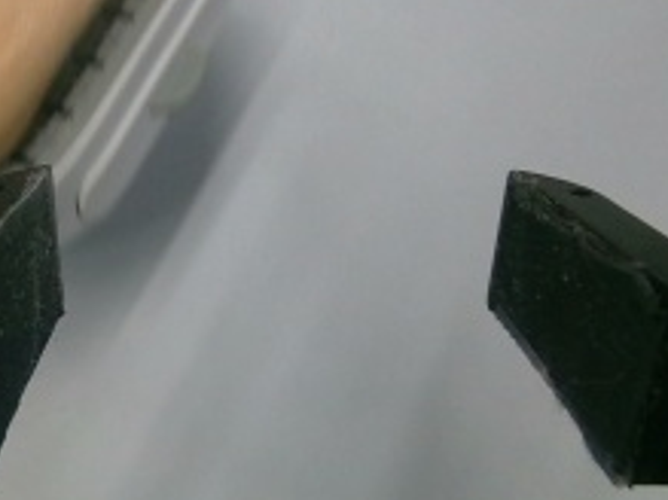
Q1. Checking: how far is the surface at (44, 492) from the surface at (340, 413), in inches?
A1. 3.5in.

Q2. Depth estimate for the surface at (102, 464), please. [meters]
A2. 0.188m.

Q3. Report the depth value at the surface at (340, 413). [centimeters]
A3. 20.2cm.

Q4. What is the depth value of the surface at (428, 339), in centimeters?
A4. 21.1cm.

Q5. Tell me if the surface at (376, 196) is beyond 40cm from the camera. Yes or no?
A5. No.

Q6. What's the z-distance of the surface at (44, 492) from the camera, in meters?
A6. 0.184m.

